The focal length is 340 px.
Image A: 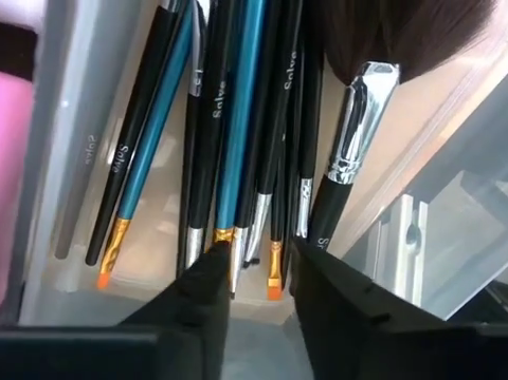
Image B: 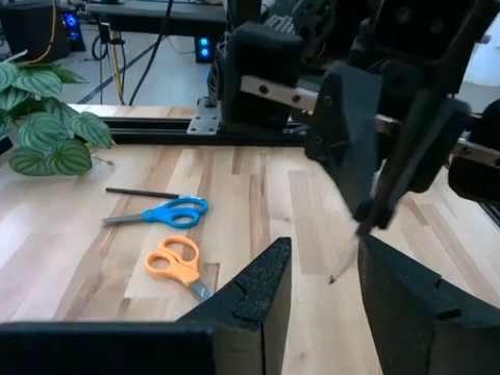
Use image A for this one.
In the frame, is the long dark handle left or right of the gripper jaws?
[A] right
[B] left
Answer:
A
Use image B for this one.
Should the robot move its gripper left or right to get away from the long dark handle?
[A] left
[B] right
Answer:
B
